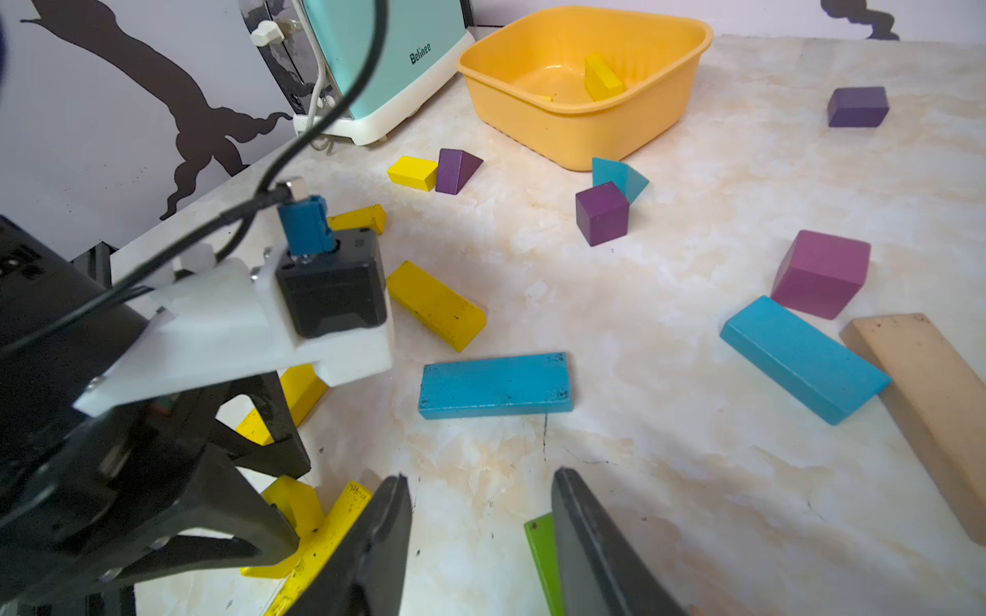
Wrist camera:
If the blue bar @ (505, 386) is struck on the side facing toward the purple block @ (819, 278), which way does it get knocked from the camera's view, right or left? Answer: left
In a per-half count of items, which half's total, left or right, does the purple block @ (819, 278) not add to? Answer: left
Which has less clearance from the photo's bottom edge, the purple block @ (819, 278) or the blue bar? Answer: the blue bar
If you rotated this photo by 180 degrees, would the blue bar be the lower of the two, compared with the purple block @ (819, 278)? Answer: no
